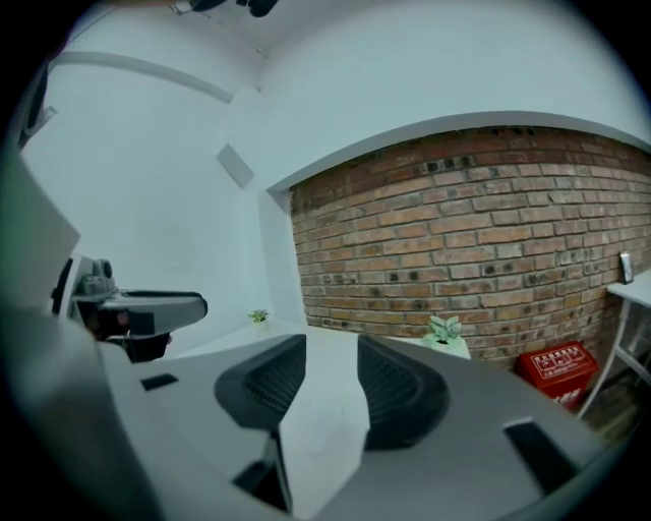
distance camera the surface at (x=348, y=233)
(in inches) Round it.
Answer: 27 in
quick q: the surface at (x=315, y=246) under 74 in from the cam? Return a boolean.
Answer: true
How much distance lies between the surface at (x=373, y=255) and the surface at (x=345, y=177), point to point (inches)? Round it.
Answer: 15 in
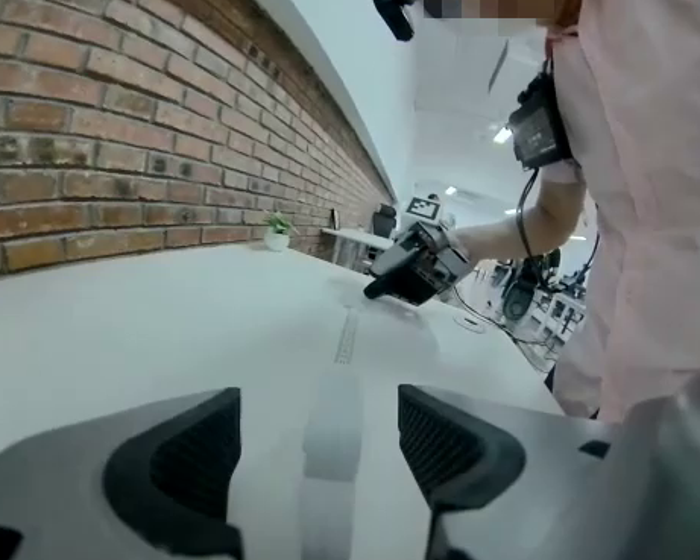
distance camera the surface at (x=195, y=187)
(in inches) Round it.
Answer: 20 in
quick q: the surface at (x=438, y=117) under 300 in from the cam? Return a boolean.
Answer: true
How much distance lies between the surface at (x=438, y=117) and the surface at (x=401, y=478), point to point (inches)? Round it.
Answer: 174 in
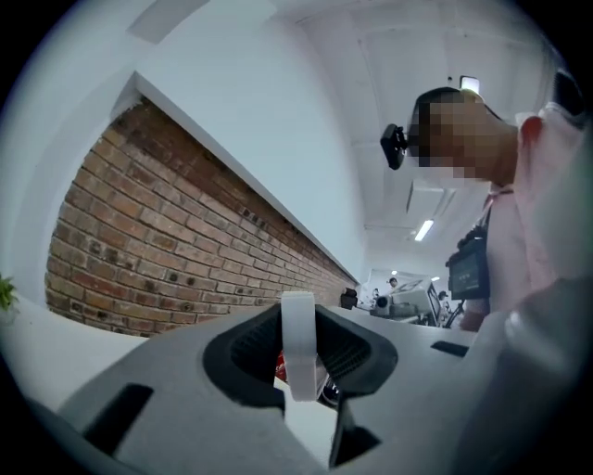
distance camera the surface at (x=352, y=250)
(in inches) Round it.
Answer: 95 in
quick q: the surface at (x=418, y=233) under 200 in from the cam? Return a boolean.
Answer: true
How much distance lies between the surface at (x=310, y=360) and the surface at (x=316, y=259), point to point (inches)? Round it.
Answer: 57 in
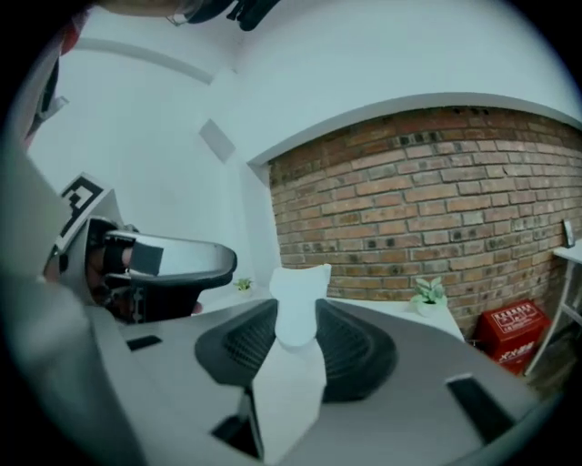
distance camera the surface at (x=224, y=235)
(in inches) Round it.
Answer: 27 in
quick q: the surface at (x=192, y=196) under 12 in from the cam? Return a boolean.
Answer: false
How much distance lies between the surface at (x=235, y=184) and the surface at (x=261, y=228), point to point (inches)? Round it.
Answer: 11 in
